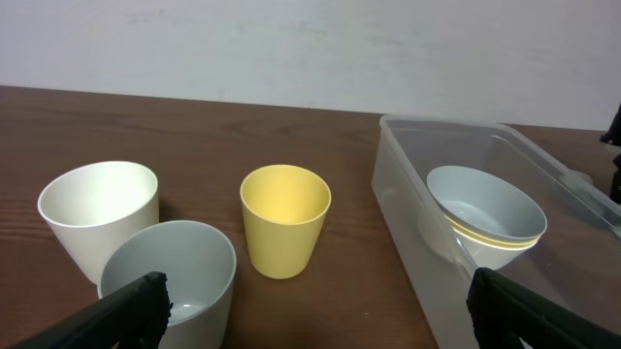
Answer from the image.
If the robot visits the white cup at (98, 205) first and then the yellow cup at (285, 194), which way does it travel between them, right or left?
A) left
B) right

B)

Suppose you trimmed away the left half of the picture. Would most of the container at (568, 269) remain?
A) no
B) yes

B)

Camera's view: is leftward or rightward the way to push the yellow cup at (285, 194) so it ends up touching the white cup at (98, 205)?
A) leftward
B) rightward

A)

